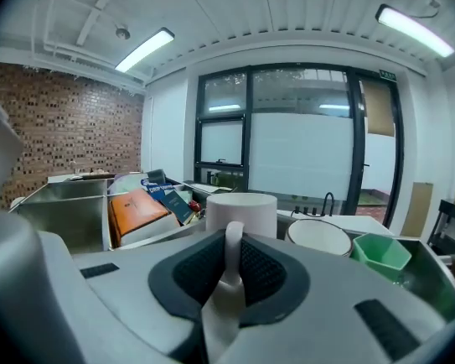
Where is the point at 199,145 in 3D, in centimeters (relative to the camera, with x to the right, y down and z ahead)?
(-53.4, -66.9, 224.5)

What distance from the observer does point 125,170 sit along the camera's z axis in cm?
232.0

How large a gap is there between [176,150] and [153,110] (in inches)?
45.44

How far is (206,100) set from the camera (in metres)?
2.04

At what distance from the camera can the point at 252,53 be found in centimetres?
128.0

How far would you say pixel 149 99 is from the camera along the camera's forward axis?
2.21m

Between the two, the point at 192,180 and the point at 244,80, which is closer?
the point at 244,80

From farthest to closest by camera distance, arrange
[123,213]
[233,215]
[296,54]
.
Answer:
[296,54]
[123,213]
[233,215]

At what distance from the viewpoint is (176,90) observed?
1881mm

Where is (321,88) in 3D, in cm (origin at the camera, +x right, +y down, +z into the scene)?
(143.6, -137.6, 129.9)

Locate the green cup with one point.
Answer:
[384, 256]

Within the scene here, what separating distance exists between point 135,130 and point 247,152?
2517 millimetres

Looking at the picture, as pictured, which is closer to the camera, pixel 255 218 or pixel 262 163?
pixel 255 218

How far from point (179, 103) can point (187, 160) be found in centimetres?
103.3

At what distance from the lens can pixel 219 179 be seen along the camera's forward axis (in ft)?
5.68

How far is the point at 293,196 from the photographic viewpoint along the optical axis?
1.83 m

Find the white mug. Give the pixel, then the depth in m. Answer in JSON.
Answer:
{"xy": [242, 209], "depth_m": 0.112}

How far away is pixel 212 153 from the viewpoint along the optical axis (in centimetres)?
220.1

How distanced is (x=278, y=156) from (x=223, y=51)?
1872 mm
